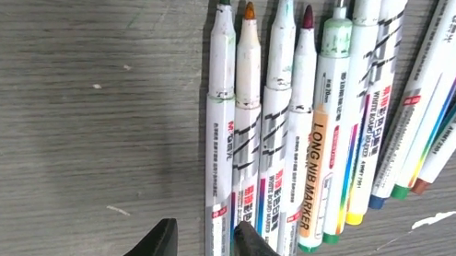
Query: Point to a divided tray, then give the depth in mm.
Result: Divided tray not found
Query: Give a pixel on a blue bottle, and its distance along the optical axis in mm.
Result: Blue bottle not visible
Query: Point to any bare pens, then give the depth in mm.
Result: (305, 140), 154 millimetres
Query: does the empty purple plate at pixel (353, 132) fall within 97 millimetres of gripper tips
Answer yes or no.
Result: Not found
